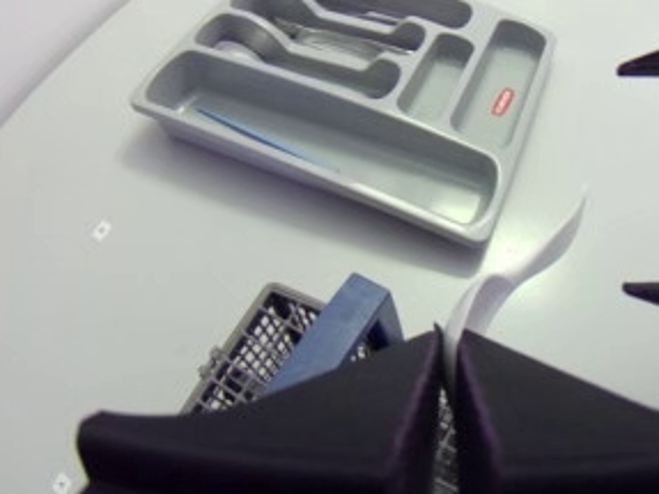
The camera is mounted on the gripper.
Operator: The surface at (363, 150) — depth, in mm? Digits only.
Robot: 476
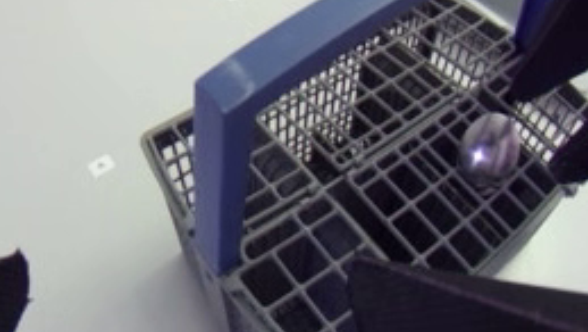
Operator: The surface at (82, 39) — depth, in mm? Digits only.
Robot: 456
